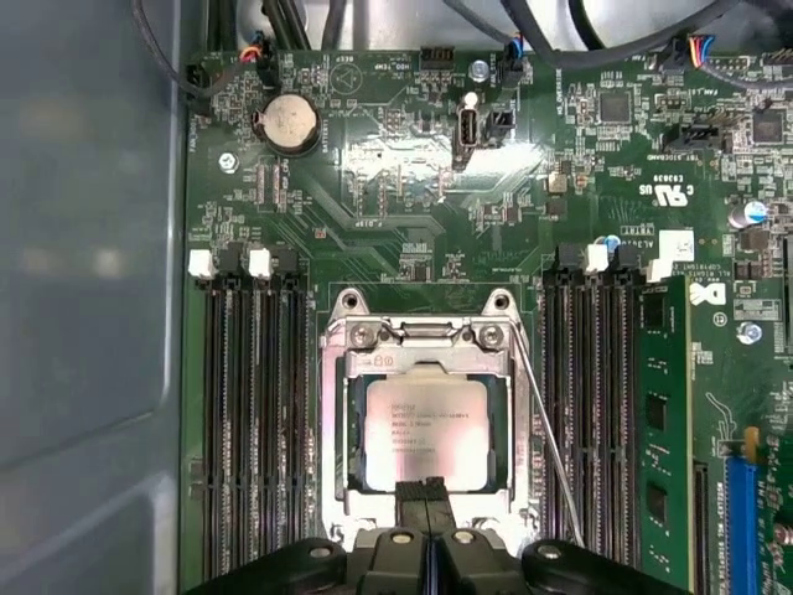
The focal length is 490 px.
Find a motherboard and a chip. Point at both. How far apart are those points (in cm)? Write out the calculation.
Motherboard: at (466, 257), depth ≈ 18.3 cm
Chip: at (766, 123), depth ≈ 18.4 cm
Gap across the image ≈ 12.5 cm
Depth gap = 18.4 − 18.3 = 0.1 cm
Distance = √(gap across the image² + depth gap²) = √(12.5² + 0.1²) = 12.5 cm
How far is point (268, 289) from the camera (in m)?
0.176
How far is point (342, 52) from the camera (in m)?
0.187
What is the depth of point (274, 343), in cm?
18.0
